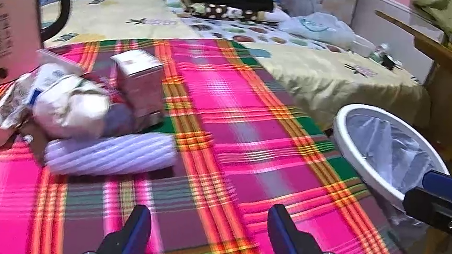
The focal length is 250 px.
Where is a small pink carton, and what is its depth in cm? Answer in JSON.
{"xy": [139, 85], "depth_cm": 22.0}
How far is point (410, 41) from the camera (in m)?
0.89
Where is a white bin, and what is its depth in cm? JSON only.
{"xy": [386, 146], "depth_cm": 39.6}
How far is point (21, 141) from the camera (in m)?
0.22
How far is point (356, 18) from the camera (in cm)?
118.9
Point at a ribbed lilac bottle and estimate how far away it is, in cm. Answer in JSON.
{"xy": [111, 156], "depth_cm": 19.3}
